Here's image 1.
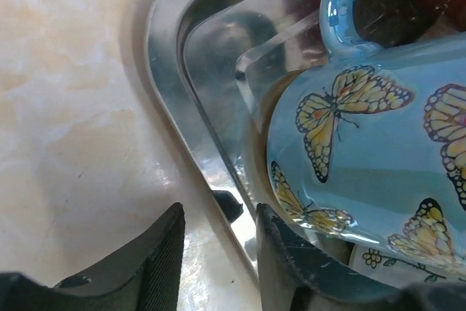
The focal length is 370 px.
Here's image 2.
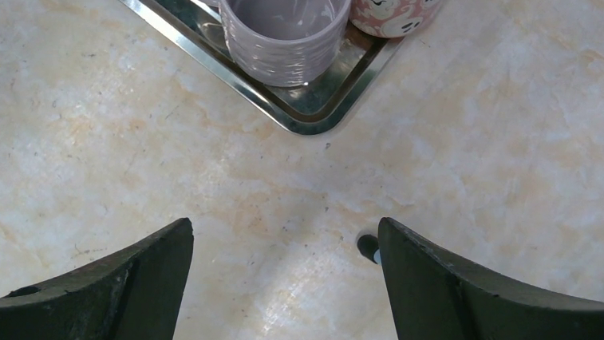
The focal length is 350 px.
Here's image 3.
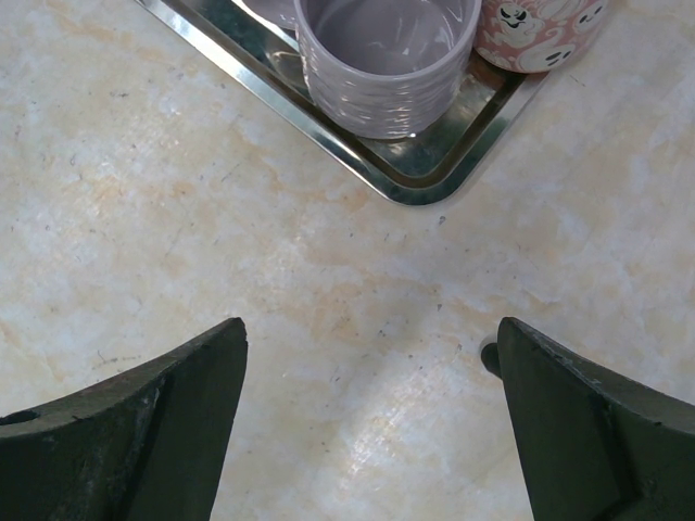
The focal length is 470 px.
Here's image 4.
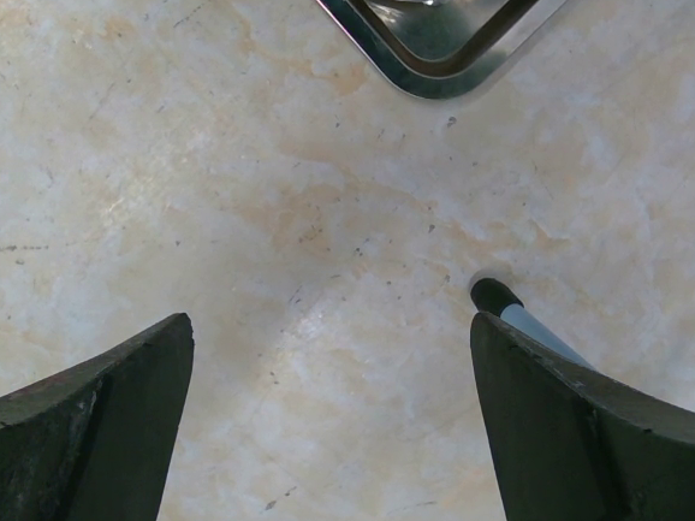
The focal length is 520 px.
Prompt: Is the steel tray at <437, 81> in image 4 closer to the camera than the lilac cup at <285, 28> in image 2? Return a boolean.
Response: true

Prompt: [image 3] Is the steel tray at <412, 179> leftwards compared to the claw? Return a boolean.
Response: false

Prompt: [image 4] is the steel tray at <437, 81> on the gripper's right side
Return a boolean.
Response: true

